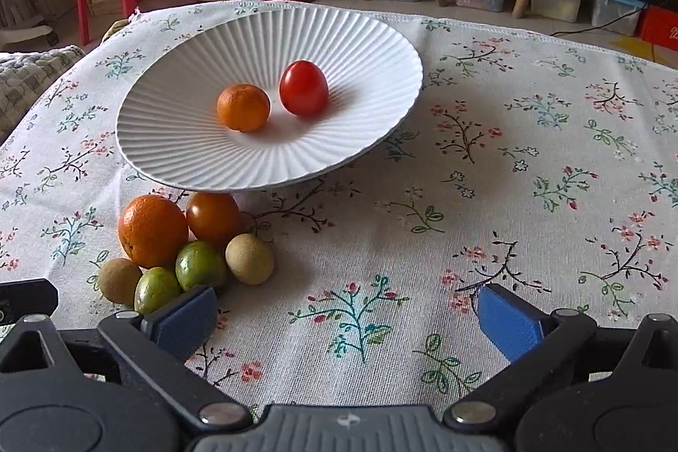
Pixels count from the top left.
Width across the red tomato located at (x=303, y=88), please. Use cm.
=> 3.3 centimeters
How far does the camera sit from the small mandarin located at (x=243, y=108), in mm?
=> 272 millimeters
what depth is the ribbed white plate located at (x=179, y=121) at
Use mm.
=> 279 millimeters
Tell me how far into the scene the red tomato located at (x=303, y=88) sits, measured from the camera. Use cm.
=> 27.4 centimeters
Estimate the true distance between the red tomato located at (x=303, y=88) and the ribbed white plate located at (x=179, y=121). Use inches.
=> 3.6 inches
